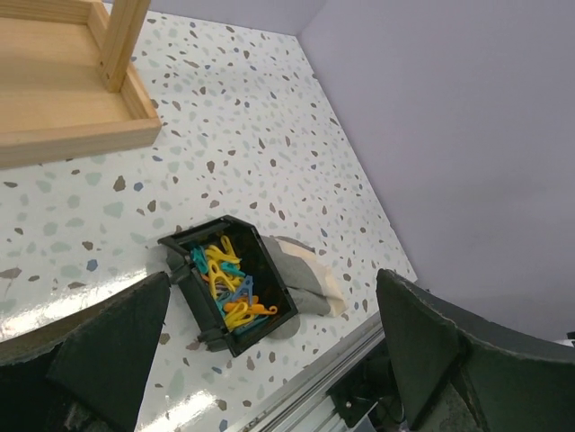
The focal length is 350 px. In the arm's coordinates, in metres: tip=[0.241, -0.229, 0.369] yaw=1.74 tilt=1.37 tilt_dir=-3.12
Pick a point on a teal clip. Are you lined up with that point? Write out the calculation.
Teal clip: at (228, 267)
Going straight down, the gripper lands at: (106, 357)
Gap right in the picture ≈ 0.129 m
Gap up in the picture ≈ 0.128 m
Picture right, in the arm's axes = (cos(yaw), sin(yaw)) = (cos(1.74), sin(1.74)) = (-0.168, 0.986)
Picture up, in the arm's axes = (-sin(yaw), cos(yaw)) = (-0.986, -0.168)
Move = gap right * picture right + gap up * picture up = 0.129 * (-0.168, 0.986) + 0.128 * (-0.986, -0.168) = (-0.148, 0.106) m
Target = tip + move = (0.241, -0.229) + (-0.148, 0.106) = (0.093, -0.123) m
Distance to move = sqrt((-0.148)^2 + 0.106^2) = 0.182 m
Lined up (within 0.02 m)? 0.182 >= 0.02, so no
